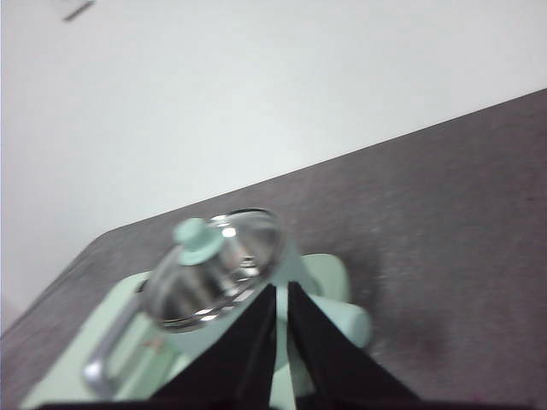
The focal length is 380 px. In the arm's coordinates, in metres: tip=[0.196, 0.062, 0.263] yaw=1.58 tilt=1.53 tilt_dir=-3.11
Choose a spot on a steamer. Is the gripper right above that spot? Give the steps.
Steamer: at (218, 266)
Going straight down, the gripper lands: below the picture
Gap right in the picture ~ -0.124 m
Gap up in the picture ~ 0.239 m
Picture right, in the arm's axes = (cos(yaw), sin(yaw)) = (cos(1.58), sin(1.58)) = (-0.009, 1.000)
Picture up, in the arm's axes = (-sin(yaw), cos(yaw)) = (-1.000, -0.009)
Move = gap right * picture right + gap up * picture up = -0.124 * (-0.009, 1.000) + 0.239 * (-1.000, -0.009) = (-0.238, -0.126) m
Goal = tip + move = (0.196, 0.062) + (-0.238, -0.126) = (-0.042, -0.064) m
Distance to move = sqrt((-0.238)**2 + (-0.126)**2) = 0.269 m
Lined up (within 0.02 m)? 0.269 >= 0.02, so no
